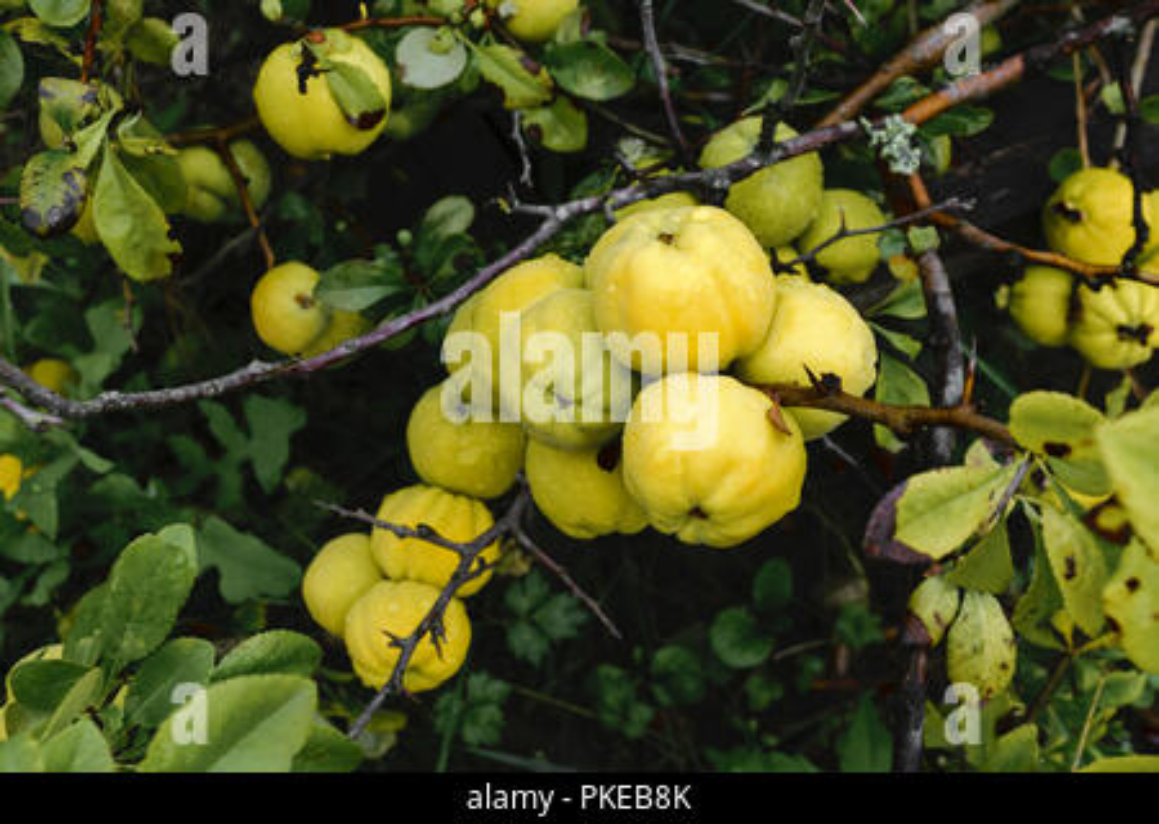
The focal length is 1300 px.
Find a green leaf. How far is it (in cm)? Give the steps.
Pixel: (238, 727)
Opposite edges: (140, 766), (315, 701)
Span in pixels = √((315 - 140)² + (766 - 701)²) = 187 px
Real span ≈ 4.4 cm
Depth = focal length · real span / span in pixels = 1300 · 4.4 / 187 = 30.6 cm
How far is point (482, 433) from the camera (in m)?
0.44
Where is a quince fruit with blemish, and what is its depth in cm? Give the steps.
Pixel: (681, 289)
Opposite edges: (588, 281), (773, 297)
Span in pixels = √((773 - 588)² + (297 - 281)²) = 186 px
Real span ≈ 5.1 cm
Depth = focal length · real span / span in pixels = 1300 · 5.1 / 186 = 35.6 cm
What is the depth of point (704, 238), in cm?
35.6
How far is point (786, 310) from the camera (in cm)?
38.1
